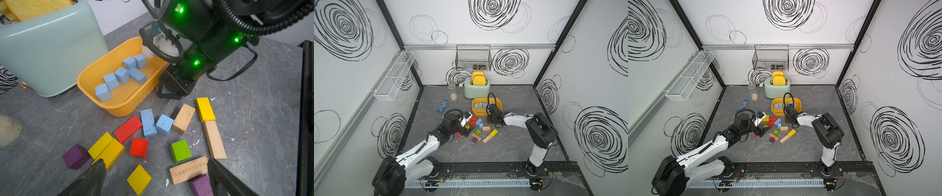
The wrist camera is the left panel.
The left/right gap between the gripper fingers and the yellow tub at (118, 109) measures 79 mm left.
The up/down offset of the toaster at (51, 51) from the tool axis, in the tool frame, is 67 mm up.
In the gripper's forward direction, the gap from the tips to the loose blocks at (138, 147) measures 88 mm.
